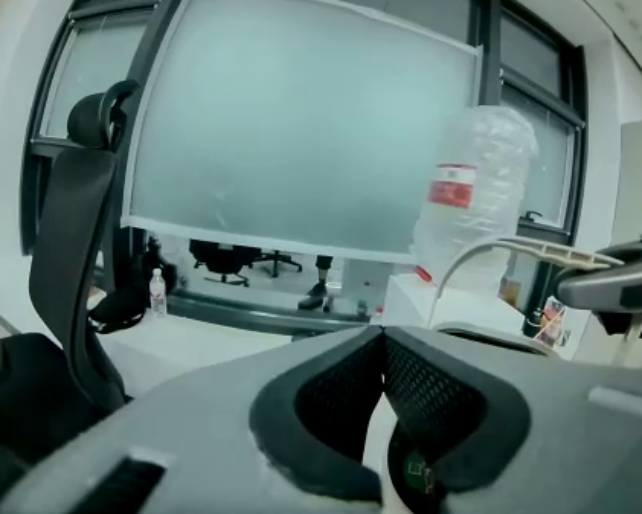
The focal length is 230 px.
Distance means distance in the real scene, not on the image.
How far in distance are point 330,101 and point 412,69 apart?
17.74 inches

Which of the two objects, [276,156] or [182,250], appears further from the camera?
[182,250]

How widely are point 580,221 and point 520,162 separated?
53.18 inches

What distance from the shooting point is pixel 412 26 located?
73.7 centimetres

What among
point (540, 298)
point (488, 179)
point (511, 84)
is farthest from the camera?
point (540, 298)

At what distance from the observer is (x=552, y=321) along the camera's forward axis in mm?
912

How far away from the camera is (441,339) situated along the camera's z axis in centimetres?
8.5

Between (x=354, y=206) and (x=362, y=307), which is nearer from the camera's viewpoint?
(x=354, y=206)

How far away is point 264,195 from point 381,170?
54.3cm

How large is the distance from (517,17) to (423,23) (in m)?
0.808

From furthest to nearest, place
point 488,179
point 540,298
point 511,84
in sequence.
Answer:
point 540,298, point 511,84, point 488,179

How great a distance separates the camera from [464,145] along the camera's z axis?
41.4cm

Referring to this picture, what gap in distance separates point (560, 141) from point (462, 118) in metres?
1.311

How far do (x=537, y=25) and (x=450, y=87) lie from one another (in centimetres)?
107.0

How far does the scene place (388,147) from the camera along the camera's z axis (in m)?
0.936

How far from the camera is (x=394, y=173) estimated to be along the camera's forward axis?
971 millimetres

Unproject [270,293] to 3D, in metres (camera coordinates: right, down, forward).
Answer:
(-0.285, 0.208, 1.348)

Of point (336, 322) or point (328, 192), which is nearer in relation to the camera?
point (328, 192)

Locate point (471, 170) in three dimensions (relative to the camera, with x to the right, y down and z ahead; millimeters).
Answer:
(328, -187, 408)

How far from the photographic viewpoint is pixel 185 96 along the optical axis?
35.12 inches

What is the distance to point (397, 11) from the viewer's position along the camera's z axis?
747 millimetres

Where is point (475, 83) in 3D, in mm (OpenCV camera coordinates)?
(766, -904, 799)

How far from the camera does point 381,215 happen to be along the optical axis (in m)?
1.030
